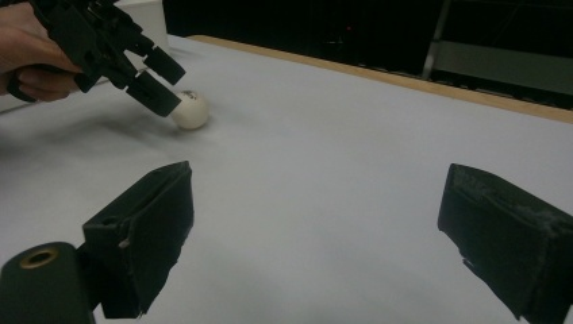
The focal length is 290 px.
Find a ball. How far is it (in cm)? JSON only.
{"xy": [189, 110], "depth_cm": 29.3}
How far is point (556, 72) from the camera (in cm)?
128.6
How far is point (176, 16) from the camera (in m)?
1.418
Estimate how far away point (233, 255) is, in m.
0.189
